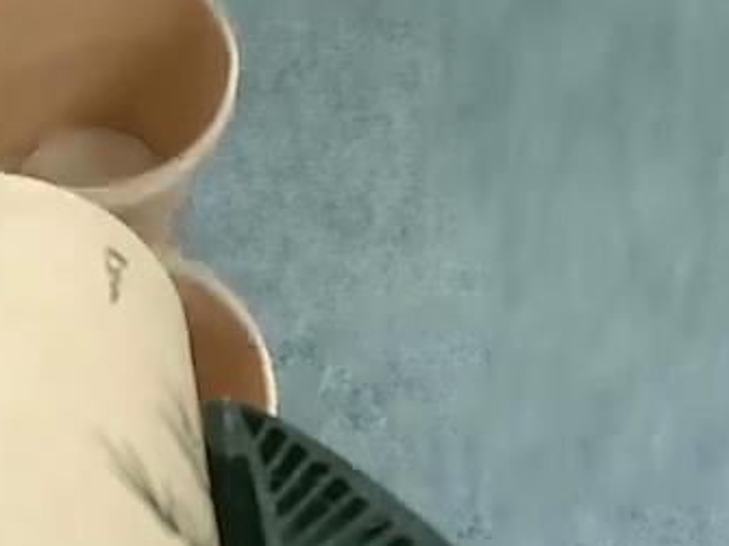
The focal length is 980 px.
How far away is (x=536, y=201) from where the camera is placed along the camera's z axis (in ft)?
1.13

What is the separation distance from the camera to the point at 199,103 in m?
0.27

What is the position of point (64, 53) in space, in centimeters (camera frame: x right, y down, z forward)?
(-8.7, -6.4, 27.7)

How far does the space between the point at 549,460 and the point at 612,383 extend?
34mm

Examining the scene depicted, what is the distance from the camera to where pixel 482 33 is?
36.1 cm

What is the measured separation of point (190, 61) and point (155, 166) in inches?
2.32

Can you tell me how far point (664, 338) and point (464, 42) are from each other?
12.4 cm

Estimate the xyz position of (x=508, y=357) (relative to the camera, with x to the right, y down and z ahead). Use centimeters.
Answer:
(4.6, 2.7, 32.6)

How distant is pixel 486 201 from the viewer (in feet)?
1.12

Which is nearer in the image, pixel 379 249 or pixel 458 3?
pixel 379 249

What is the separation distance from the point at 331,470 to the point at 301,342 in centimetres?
20.5

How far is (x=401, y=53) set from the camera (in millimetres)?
352

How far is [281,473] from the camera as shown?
0.11 m

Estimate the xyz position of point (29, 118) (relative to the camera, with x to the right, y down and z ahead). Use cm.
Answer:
(-10.4, -4.8, 29.6)

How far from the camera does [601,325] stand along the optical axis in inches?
13.20

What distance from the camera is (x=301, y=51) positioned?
0.34 m

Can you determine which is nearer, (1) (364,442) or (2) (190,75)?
(2) (190,75)

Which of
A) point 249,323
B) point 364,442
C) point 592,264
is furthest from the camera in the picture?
point 592,264

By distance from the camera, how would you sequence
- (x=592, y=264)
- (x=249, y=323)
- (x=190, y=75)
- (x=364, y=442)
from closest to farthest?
(x=249, y=323) < (x=190, y=75) < (x=364, y=442) < (x=592, y=264)

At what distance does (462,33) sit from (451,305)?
0.10 m

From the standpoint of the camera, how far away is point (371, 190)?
1.097 ft

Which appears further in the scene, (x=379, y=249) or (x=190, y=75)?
(x=379, y=249)

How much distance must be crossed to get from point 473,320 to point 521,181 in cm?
5.4
